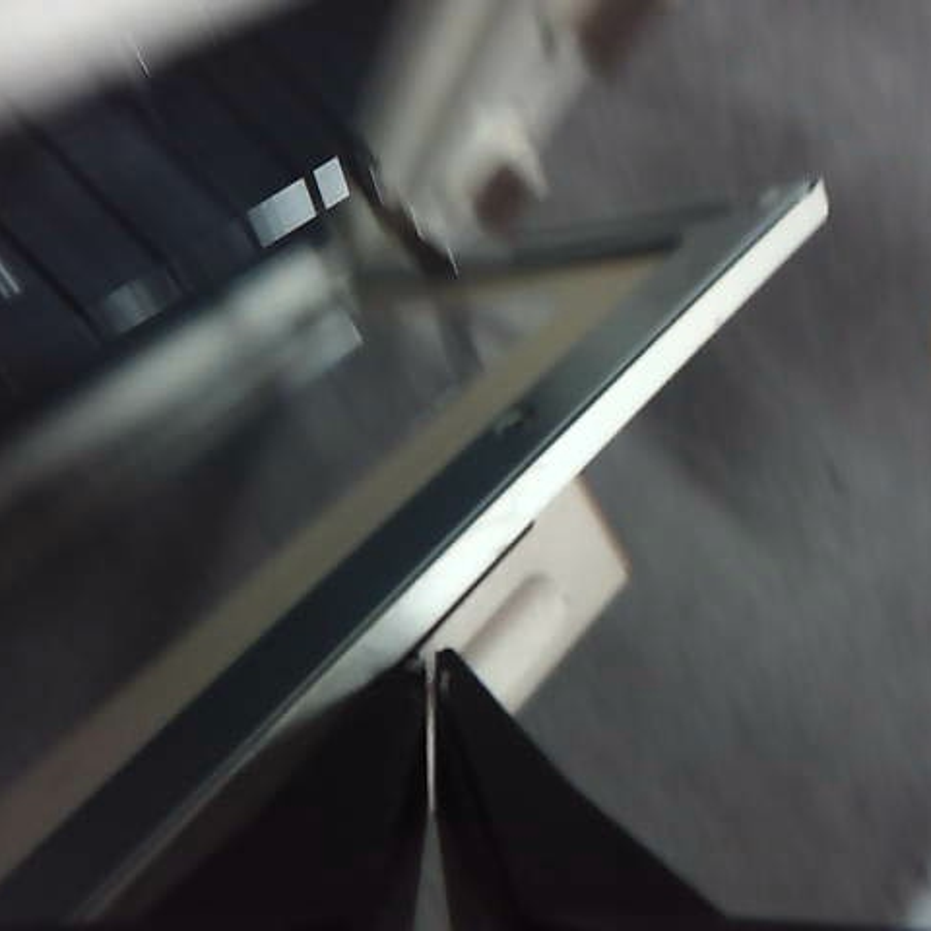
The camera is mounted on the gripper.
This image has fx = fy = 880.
[request] Find: distance between gripper tips and the closed point seen at column 433, row 679.
[reply] 2.5 cm
